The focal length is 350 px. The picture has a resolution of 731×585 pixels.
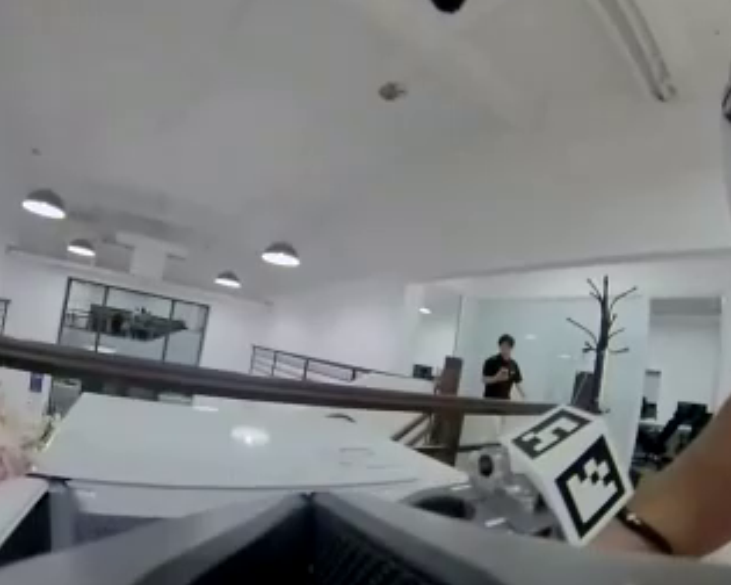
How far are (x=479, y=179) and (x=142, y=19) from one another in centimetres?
355.8

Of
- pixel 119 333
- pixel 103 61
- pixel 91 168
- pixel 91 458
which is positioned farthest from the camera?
pixel 119 333

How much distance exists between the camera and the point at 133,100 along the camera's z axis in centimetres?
311.5

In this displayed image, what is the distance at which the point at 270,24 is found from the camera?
2.43 m

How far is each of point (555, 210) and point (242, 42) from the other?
3.13 m

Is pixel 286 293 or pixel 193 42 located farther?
pixel 286 293

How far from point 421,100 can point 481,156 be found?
945mm

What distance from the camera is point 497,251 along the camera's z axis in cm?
353.9

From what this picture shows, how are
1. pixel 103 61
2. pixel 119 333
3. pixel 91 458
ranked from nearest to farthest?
pixel 91 458 → pixel 103 61 → pixel 119 333

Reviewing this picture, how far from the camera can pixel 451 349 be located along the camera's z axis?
5.35m

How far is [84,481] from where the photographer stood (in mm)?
175

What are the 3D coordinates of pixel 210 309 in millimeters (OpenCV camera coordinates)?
(-2876, 294, 6043)

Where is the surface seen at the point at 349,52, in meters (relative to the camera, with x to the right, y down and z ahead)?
(-0.074, -2.054, 2.717)

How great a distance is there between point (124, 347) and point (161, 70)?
15.410 ft

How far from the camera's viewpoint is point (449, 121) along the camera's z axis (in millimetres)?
3457

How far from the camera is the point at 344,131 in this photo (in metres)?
3.75

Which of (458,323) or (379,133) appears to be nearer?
(379,133)

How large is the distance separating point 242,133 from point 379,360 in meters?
3.49

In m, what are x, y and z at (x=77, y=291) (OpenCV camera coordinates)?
(-5.176, -0.128, 5.033)

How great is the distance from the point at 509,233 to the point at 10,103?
587.3 centimetres

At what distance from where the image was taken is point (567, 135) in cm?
304.9

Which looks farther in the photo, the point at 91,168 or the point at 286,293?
the point at 286,293

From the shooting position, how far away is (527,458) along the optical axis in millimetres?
258
